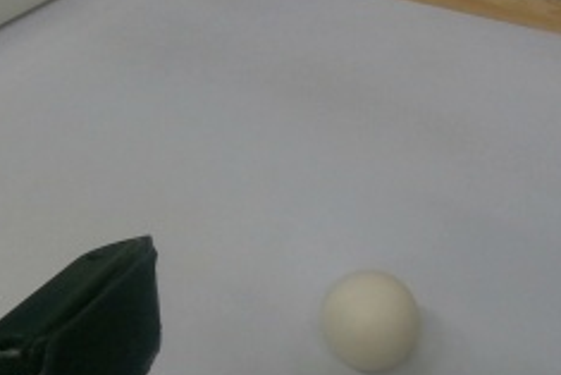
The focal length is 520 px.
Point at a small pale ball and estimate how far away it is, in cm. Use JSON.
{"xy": [371, 309], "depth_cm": 20.0}
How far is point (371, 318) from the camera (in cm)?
19.9
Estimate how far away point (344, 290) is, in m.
0.207
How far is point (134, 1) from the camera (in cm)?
45.5
